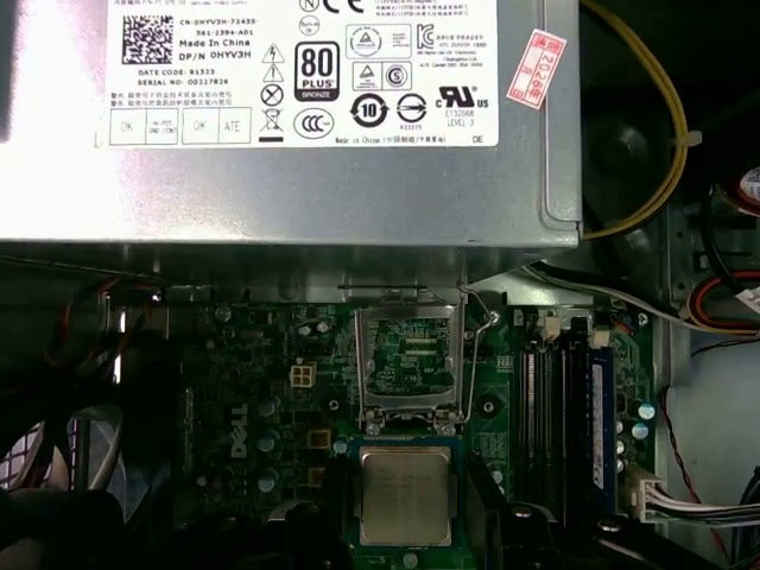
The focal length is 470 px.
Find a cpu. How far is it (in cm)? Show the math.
Pixel: (406, 492)
Opposite edges: (407, 447), (407, 546)
Span in the image = 546 - 447 = 99 px
Physical span ≈ 3.3 cm
Distance from the camera = focal length * physical span / span in the image = 470 * 3.3 / 99 = 15.7 cm
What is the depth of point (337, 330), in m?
0.23
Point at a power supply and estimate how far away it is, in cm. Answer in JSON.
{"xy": [286, 119], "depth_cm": 9.2}
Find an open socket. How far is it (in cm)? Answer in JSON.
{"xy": [410, 349], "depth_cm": 23.1}
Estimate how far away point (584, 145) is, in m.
0.24
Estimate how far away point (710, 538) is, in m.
0.23
